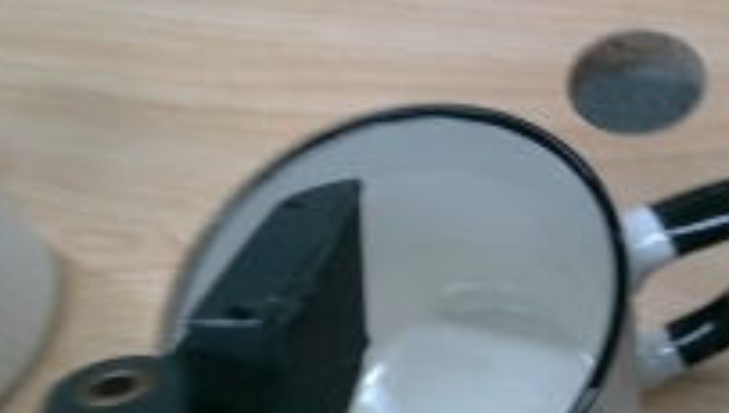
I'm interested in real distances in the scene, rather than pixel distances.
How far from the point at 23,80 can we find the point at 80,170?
2.85 inches

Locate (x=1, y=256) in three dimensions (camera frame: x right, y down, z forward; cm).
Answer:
(-11.1, 1.6, 26.9)

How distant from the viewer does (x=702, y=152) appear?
244mm

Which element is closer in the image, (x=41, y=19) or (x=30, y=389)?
(x=30, y=389)

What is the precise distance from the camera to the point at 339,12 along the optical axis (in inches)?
13.23

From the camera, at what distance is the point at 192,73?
0.34 m

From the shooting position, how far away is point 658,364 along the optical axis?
0.19m

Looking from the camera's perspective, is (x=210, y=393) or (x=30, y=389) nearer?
(x=210, y=393)

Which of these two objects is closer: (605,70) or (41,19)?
(605,70)

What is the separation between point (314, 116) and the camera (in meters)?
0.31

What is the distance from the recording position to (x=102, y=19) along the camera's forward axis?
383 millimetres

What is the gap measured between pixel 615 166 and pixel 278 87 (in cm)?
14.1

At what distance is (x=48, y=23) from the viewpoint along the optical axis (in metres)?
0.39

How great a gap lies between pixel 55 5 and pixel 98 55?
0.171 ft

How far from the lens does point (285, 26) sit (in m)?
0.34

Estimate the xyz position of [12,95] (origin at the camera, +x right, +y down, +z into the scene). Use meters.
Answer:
(-0.150, -0.049, 0.371)

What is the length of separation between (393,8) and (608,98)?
0.10m
